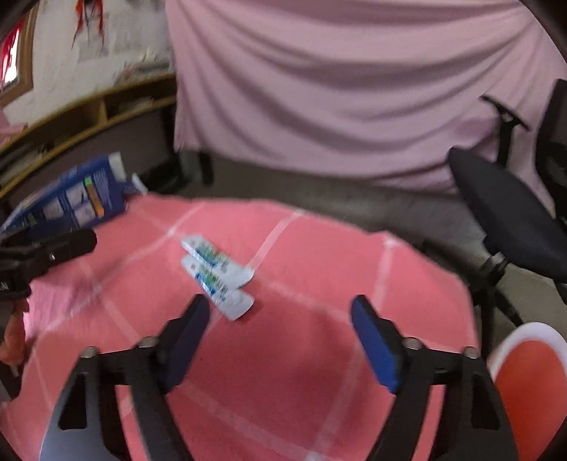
Which is the far one, the wrappers at [214, 279] or the spot at pixel [409, 146]?
Answer:
The spot at pixel [409, 146], by depth.
Which is the far one, the spot at pixel [434, 321] or the spot at pixel [315, 143]?
Answer:
The spot at pixel [315, 143], by depth.
Which is the far one, the spot at pixel [145, 232] or the spot at pixel [172, 80]?
Answer:
The spot at pixel [172, 80], by depth.
Which is the far one, the spot at pixel [178, 406] or the spot at pixel [166, 160]?
Answer:
The spot at pixel [166, 160], by depth.
Please determine how far apart the spot at pixel [172, 80] and the spot at pixel [409, 146] are.
Answer:
Roughly 42.0 inches.
